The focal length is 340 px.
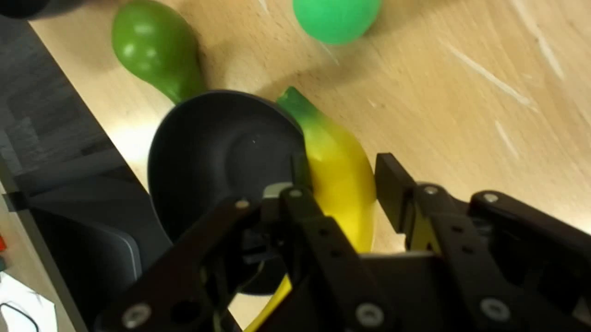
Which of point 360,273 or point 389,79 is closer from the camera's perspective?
point 360,273

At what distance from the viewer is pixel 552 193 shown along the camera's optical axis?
9.55 inches

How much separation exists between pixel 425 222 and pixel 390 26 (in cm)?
20.4

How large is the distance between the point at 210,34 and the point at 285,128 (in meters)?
0.126

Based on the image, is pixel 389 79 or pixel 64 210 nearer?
pixel 389 79

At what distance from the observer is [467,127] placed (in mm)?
254

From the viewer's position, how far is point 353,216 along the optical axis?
0.521 ft

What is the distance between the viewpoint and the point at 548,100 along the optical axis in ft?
0.753

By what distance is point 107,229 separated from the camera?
1085 millimetres

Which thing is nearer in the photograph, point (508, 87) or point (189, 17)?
point (508, 87)

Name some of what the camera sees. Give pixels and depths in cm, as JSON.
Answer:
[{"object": "green pear", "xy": [152, 50], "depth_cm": 28.0}, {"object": "green ball", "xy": [336, 18], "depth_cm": 23.2}]

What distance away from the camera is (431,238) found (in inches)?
3.87

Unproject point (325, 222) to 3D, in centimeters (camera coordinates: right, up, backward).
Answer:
(0.8, -1.6, -9.7)

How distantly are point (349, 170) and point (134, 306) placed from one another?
0.351 ft

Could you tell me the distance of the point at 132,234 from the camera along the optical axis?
1077mm

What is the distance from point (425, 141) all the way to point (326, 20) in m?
0.120

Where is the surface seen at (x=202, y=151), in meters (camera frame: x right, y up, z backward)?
(-0.091, 0.015, -0.326)

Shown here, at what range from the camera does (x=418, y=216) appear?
0.379 ft
